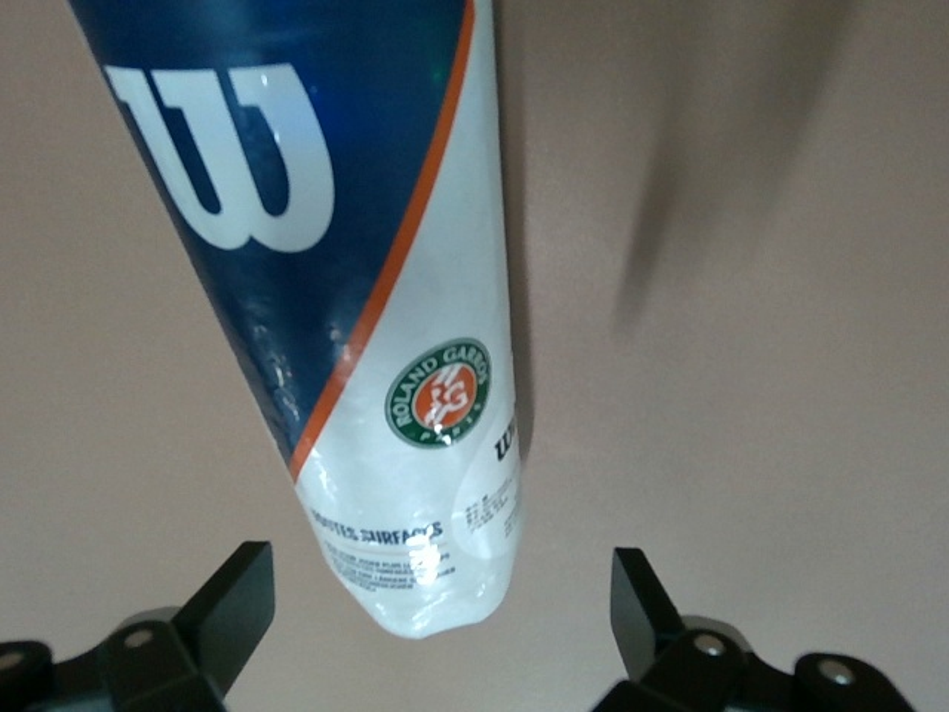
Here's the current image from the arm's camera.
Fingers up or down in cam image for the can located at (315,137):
up
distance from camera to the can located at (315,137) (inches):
3.5
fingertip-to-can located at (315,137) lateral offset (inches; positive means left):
+0.6
